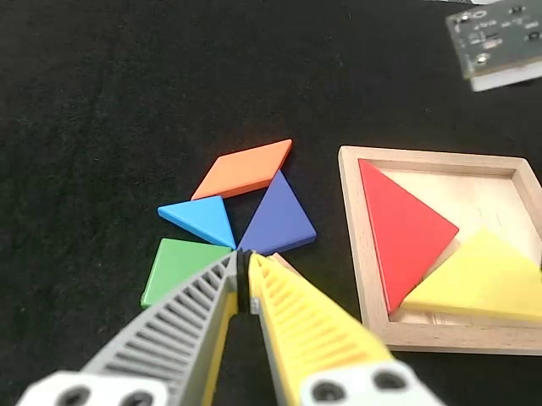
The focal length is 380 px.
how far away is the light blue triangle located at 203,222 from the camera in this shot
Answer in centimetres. 19.0
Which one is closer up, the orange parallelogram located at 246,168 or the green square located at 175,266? green square
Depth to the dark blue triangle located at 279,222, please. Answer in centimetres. 19.5
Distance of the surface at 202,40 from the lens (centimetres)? 28.9
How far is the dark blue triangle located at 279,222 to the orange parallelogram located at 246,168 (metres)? 0.038
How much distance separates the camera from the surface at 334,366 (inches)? 3.3
